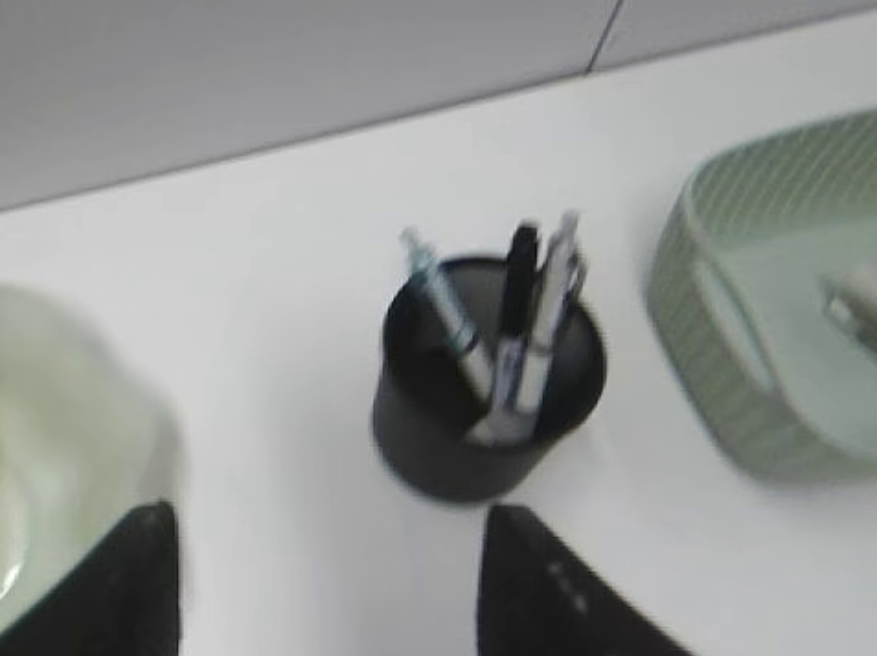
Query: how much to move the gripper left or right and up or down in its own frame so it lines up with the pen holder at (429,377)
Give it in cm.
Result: right: 4.7, down: 8.6
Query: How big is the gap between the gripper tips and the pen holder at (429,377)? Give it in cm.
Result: 26.8
